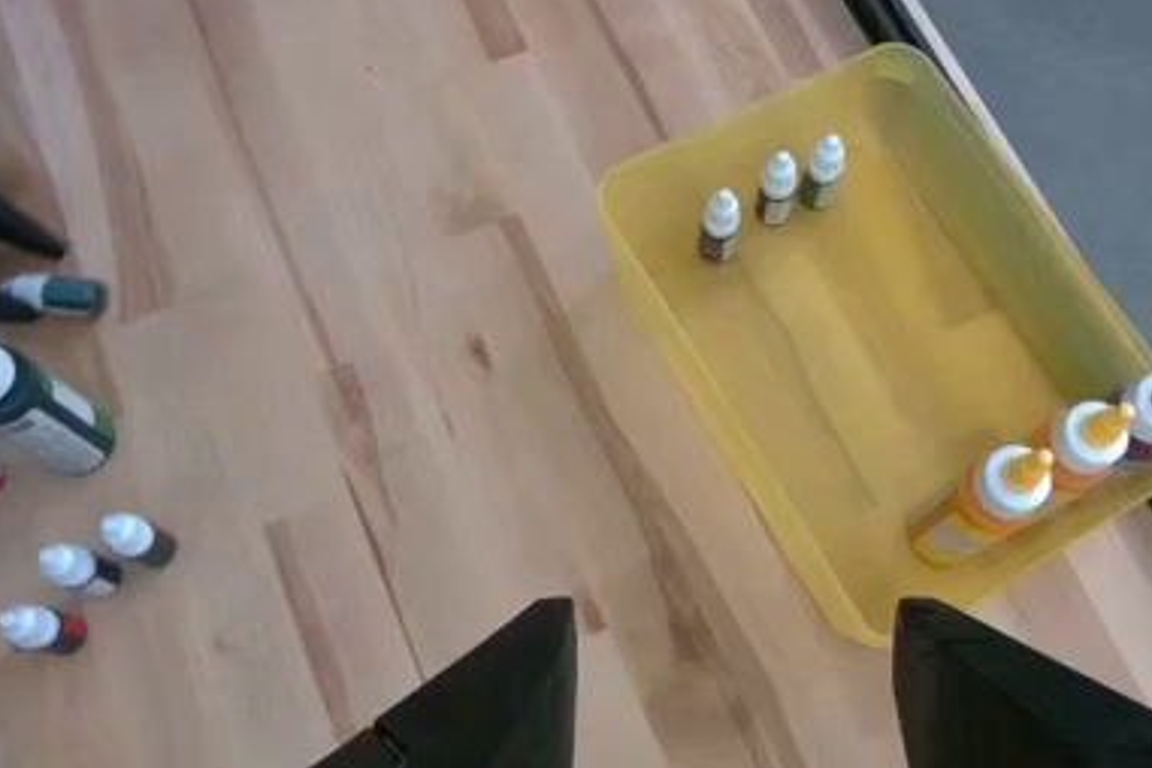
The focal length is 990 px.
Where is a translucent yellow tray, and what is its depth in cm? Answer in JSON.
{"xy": [905, 322], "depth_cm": 51.7}
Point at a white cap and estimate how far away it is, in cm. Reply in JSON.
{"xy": [724, 207], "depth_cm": 48.3}
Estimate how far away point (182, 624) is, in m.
0.453
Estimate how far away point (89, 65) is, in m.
0.541
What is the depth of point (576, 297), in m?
0.512
